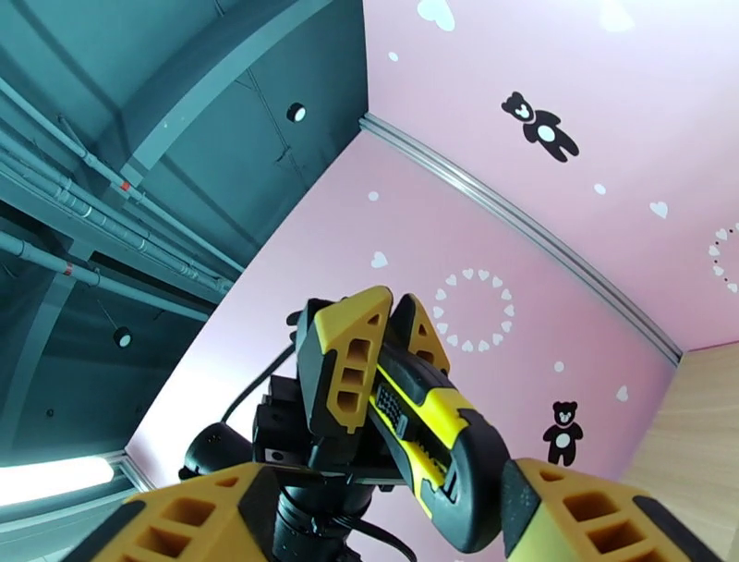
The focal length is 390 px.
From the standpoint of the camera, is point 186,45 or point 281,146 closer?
point 186,45

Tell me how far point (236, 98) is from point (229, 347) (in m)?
2.557

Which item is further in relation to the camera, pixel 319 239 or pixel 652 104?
pixel 319 239

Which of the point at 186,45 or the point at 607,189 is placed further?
the point at 186,45

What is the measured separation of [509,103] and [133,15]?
94.55 inches

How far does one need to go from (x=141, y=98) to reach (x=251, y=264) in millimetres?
2157

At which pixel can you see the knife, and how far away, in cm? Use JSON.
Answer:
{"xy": [434, 433], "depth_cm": 12.3}

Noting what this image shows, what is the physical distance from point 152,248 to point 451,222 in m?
2.461

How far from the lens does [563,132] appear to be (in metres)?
0.523

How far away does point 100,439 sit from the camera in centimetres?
290.5

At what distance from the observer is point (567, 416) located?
2.343 ft

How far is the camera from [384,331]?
6.87 inches

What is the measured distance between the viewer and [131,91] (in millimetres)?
1885

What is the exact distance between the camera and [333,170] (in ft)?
2.896

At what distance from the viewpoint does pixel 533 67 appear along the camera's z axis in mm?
454

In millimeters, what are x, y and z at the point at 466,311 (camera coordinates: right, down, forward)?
(172, 41, 784)

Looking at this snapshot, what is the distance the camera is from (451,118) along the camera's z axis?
2.308 ft

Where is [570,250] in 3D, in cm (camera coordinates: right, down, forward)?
(41.0, -8.7, 76.9)
